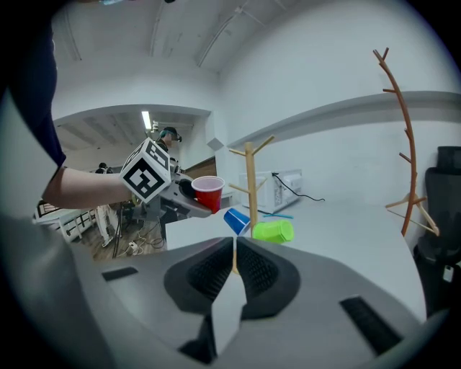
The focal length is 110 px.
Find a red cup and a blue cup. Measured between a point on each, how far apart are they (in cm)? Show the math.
Red cup: pixel (207, 186), depth: about 26.2 cm
Blue cup: pixel (238, 220), depth: about 29.9 cm
Difference in the image plane: about 12.7 cm
Depth difference = 29.9 - 26.2 = 3.7 cm
Straight-line distance = sqrt(difference in the image plane^2 + depth difference^2) = sqrt(12.7^2 + 3.7^2) = 13.2 cm
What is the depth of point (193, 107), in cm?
147.9
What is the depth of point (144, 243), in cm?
142.1
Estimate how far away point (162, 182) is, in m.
0.15
